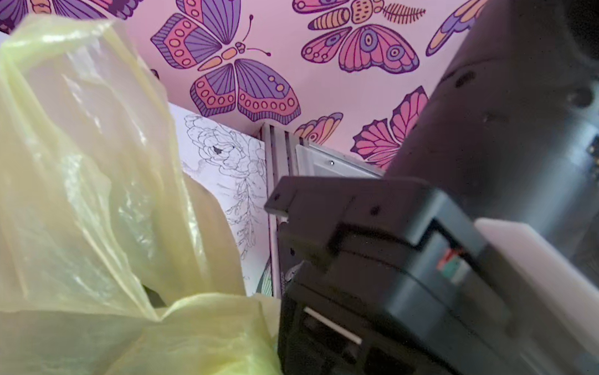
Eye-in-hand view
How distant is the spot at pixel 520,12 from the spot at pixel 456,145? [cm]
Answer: 3.8
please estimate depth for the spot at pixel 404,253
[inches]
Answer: 3.7
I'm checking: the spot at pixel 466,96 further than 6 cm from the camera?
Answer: yep
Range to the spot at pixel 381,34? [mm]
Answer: 601
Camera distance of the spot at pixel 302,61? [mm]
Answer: 609
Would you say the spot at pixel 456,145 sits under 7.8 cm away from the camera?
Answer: nope
